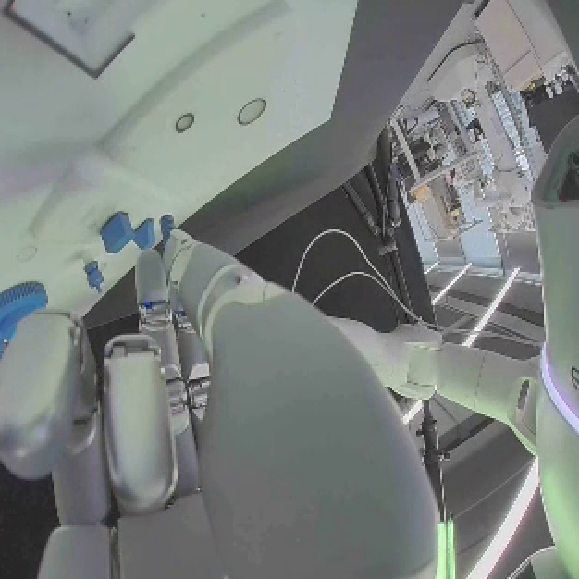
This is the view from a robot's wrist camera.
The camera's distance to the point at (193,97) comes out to 11.5 centimeters.
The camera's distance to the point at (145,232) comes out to 18.9 centimeters.
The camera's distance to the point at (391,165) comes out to 63.4 centimeters.
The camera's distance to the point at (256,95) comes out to 14.8 centimeters.
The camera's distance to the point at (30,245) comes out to 10.3 centimeters.
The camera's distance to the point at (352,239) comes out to 69.3 centimeters.
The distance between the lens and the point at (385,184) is 66.4 centimeters.
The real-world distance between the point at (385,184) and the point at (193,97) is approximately 65.2 centimeters.
